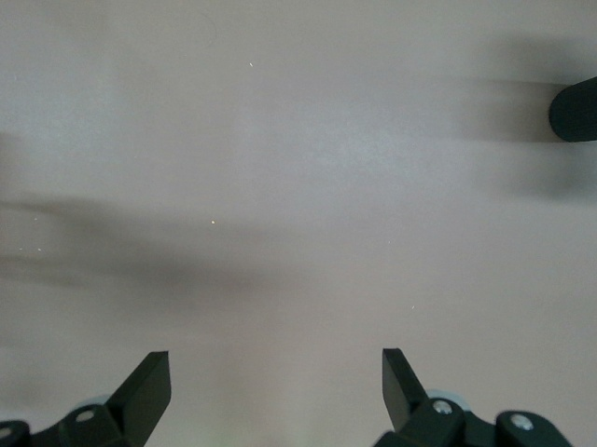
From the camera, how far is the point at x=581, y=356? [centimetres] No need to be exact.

66

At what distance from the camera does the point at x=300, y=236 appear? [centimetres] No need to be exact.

63

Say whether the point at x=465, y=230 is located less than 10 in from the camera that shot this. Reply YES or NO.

NO

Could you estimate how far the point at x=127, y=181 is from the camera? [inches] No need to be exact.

24

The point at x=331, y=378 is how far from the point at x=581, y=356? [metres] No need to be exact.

0.46

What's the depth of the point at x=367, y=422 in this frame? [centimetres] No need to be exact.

68

